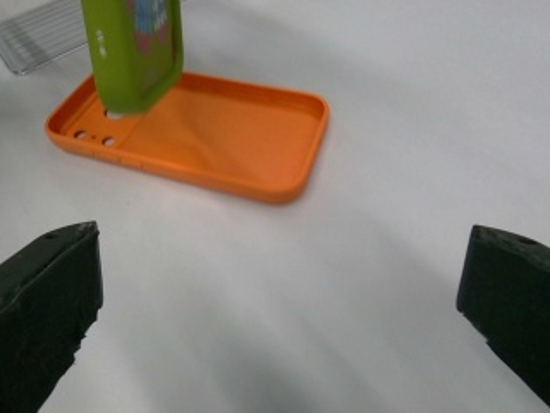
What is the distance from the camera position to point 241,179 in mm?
183

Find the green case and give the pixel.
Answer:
(136, 52)

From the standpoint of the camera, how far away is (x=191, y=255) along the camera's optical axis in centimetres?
16.7

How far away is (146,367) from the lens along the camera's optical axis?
138 mm

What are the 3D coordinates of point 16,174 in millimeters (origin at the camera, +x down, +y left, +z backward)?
(-18, 148, -200)

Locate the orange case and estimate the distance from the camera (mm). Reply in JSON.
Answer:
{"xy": [213, 136], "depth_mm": 208}

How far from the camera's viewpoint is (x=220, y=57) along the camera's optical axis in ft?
0.852

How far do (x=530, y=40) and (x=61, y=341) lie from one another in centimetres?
30.8

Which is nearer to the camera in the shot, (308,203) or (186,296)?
(186,296)

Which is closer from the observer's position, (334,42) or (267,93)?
(267,93)

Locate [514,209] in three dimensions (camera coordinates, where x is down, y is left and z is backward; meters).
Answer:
(0.001, -0.107, -0.177)

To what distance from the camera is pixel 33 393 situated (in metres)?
0.059

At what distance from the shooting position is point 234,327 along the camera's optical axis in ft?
0.482

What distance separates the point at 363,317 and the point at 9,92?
0.892 feet

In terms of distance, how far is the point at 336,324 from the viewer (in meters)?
0.147

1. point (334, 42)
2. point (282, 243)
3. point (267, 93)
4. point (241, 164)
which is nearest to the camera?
point (282, 243)

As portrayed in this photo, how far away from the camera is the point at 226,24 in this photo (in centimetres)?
28.8

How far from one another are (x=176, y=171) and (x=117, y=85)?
0.220 feet

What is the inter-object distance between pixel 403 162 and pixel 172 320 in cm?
13.5
